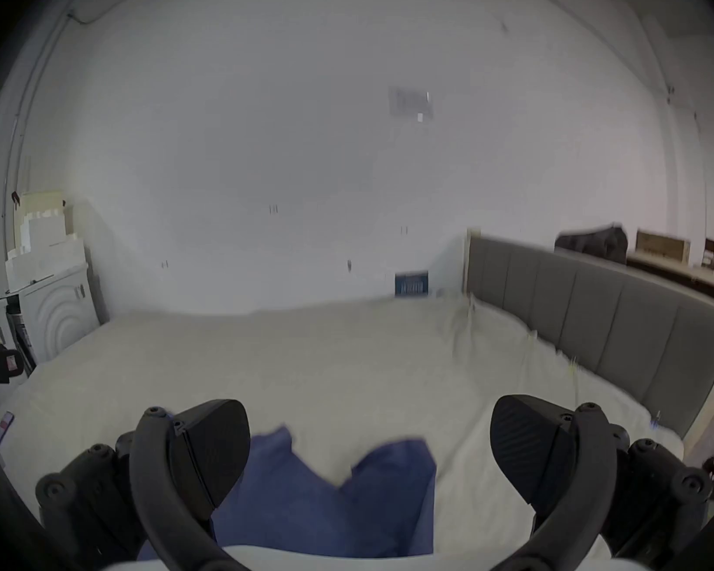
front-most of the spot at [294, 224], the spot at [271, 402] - The spot at [271, 402].
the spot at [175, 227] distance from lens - 1013 millimeters.
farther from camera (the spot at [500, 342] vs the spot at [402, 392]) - The spot at [500, 342].
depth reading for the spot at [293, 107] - 935 millimeters.
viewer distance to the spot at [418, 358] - 678 millimeters.
